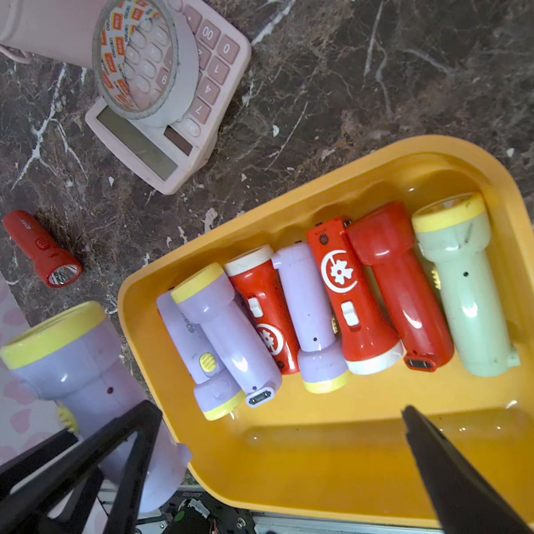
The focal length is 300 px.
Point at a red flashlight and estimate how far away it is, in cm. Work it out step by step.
Pixel: (58, 269)
Edge pixels: (8, 214), (71, 283)
Apparent size = sqrt((71 - 8)^2 + (283 - 214)^2) = 93 px
Actual size: about 13.7 cm
Depth = focal length * actual size / apparent size = 300 * 13.7 / 93 = 44.2 cm
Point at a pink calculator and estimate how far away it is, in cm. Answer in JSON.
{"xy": [162, 145], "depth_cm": 30.4}
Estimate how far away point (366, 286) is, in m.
0.237
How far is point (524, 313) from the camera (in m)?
0.193
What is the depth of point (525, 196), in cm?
22.0
